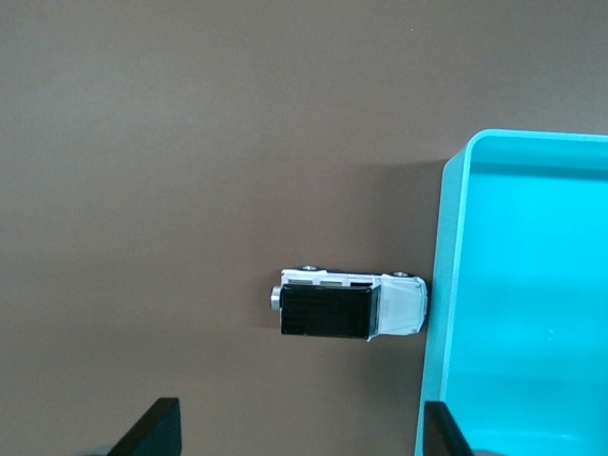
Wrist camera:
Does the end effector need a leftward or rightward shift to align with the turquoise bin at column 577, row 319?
right
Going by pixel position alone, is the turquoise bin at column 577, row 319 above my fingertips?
yes
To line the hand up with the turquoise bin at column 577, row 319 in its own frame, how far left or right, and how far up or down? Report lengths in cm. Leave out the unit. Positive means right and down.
23.6, 2.1
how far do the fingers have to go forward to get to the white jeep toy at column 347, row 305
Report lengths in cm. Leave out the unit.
16.2
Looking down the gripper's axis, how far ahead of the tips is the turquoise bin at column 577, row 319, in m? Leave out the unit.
0.207
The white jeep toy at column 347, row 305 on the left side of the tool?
no
